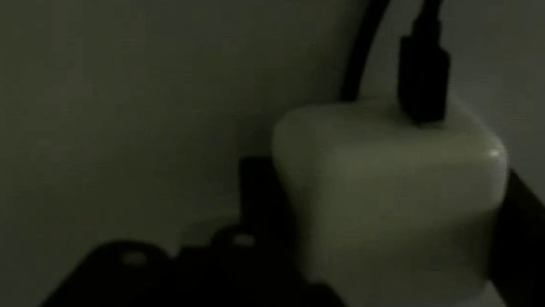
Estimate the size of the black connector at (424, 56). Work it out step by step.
Real size ≈ 2.2 cm
Edges: (420, 124), (427, 20)
Size in pixels = √((427 − 420)² + (124 − 20)²) = 104 px
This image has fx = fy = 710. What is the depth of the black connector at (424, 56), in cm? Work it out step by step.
Depth = focal length × real size / size in pixels = 710 × 2.2 / 104 = 15.0 cm
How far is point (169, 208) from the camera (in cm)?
17.6
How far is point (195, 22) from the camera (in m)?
0.16
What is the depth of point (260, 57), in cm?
16.0
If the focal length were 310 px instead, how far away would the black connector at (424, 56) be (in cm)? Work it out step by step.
Depth = focal length × real size / size in pixels = 310 × 2.2 / 104 = 6.6 cm
